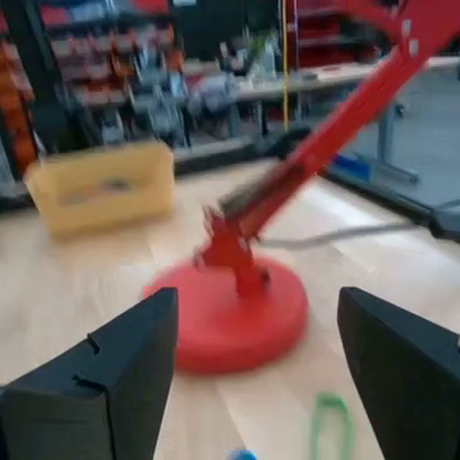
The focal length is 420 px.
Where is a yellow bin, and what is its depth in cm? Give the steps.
Pixel: (122, 193)
Edge pixels: (34, 201), (173, 172)
Apparent span = √((173 - 34)² + (201 - 172)²) = 142 px
Real span ≈ 18.6 cm
Distance from the camera = focal length × real span / apparent span = 420 × 18.6 / 142 = 55.0 cm
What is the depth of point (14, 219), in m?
0.668
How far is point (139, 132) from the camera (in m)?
2.240
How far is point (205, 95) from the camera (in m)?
2.201
